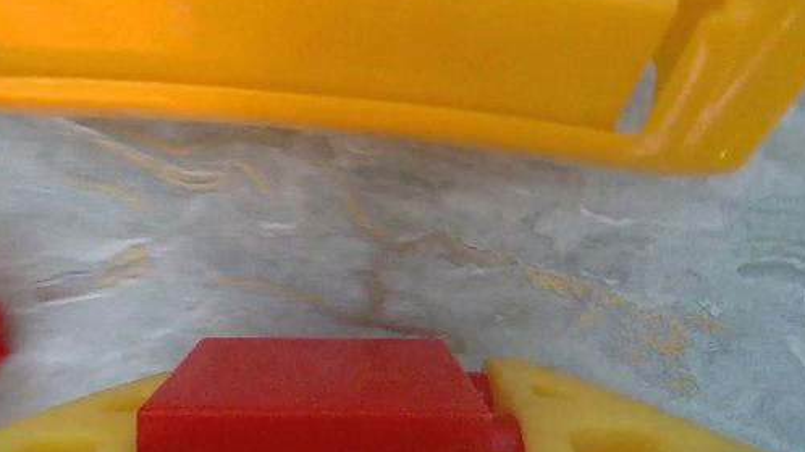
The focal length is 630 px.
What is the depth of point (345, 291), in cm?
11.4
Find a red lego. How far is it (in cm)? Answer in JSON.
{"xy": [322, 435], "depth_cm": 6.6}
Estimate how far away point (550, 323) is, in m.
0.111
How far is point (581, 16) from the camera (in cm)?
7.2
